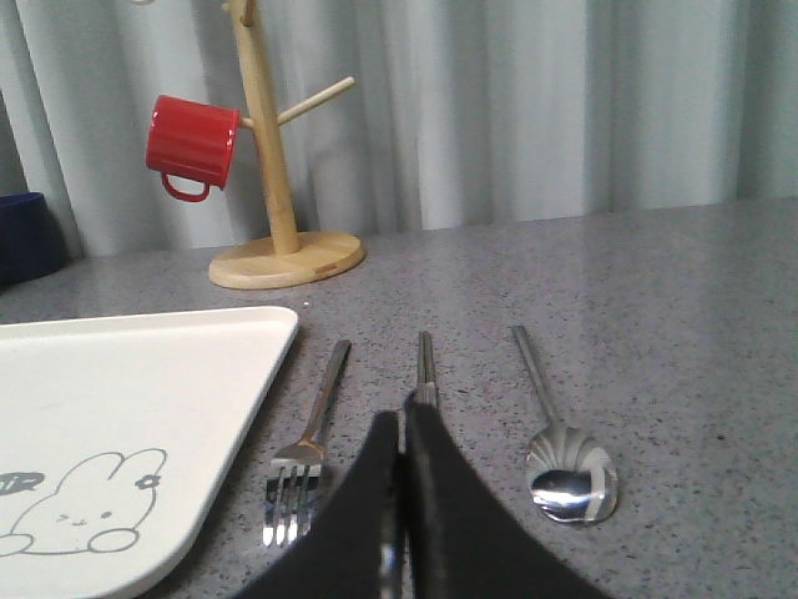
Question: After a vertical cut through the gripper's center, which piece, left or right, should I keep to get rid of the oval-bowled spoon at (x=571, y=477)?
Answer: Left

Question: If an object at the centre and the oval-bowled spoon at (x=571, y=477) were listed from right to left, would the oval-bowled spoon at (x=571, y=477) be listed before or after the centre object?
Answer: Before

